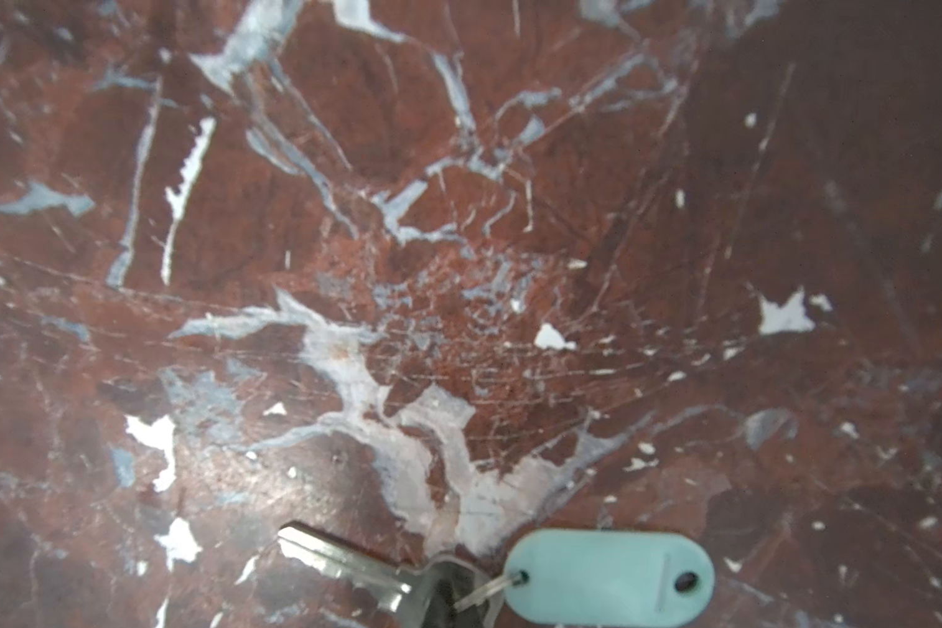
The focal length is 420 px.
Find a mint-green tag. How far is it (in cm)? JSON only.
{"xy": [612, 579], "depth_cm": 9.8}
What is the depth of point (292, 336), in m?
0.089
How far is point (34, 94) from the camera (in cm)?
8.1
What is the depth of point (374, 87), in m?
0.081
